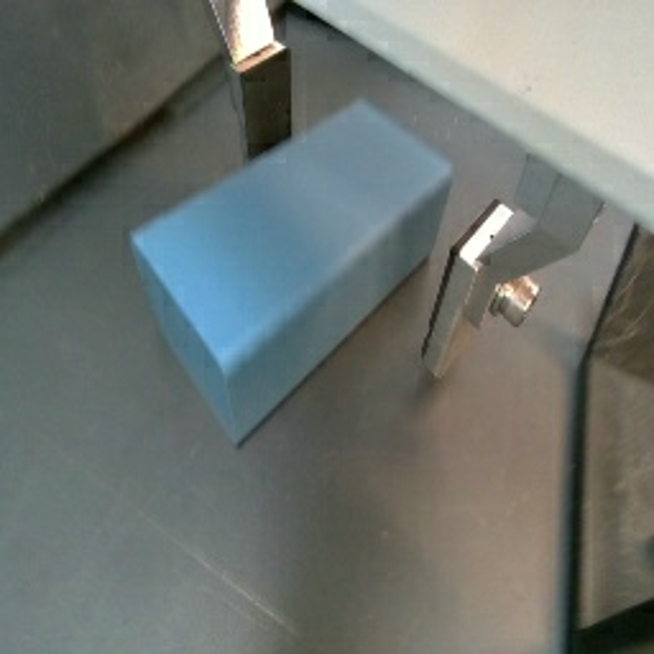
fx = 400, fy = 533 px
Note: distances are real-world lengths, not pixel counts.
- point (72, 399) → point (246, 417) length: 57 mm
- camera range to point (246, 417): 116 mm
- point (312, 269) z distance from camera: 116 mm
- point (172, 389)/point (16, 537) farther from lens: point (172, 389)
